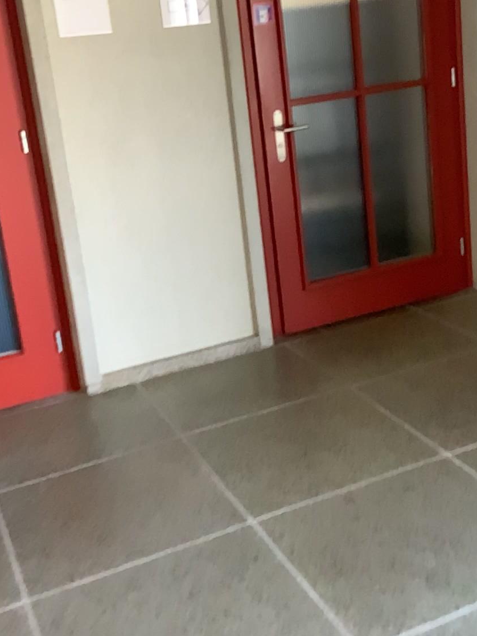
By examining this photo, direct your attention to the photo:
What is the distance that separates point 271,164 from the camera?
4080 millimetres

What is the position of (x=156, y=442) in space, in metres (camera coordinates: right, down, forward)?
(-0.30, 0.45, 3.43)

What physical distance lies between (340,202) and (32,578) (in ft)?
8.42

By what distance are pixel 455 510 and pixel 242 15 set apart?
2252mm

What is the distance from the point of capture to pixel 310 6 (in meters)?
4.03

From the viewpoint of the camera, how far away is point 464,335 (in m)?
4.11

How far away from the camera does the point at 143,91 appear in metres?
3.73

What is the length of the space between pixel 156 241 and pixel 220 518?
1450 mm

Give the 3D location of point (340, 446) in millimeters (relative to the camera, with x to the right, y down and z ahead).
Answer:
(358, 448, 3241)

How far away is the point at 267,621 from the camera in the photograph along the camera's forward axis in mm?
2414

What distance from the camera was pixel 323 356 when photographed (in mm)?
4055

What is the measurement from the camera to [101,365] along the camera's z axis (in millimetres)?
3960

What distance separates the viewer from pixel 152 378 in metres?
3.99

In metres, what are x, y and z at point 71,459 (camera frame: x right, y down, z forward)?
(-0.60, 0.51, 3.38)

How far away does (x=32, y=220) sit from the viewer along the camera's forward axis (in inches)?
148
